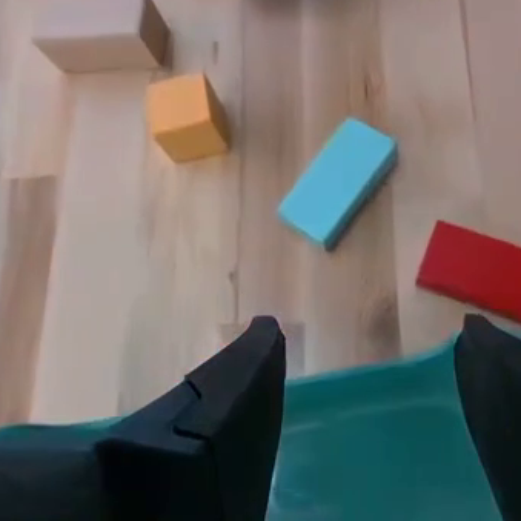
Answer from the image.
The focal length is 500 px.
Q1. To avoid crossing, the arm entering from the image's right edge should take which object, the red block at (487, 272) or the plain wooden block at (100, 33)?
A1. the red block

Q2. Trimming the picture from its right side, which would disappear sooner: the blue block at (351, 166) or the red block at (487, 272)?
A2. the red block

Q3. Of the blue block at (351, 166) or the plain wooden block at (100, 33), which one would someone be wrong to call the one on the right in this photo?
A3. the plain wooden block

